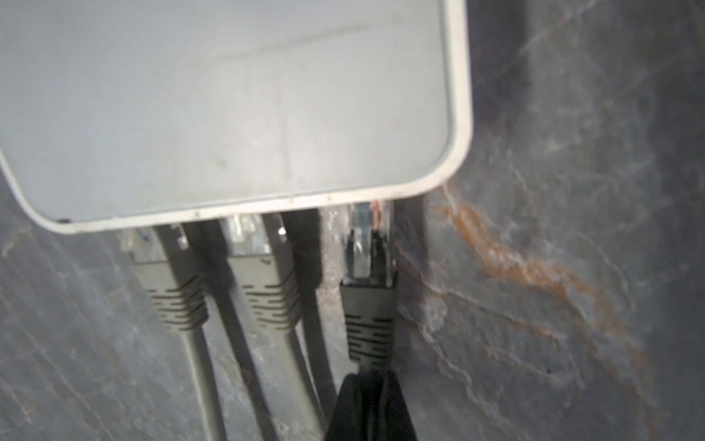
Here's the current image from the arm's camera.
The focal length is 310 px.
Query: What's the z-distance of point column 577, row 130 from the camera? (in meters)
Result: 0.063 m
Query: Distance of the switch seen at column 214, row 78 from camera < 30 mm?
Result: no
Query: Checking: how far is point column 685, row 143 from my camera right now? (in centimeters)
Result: 5.9 cm
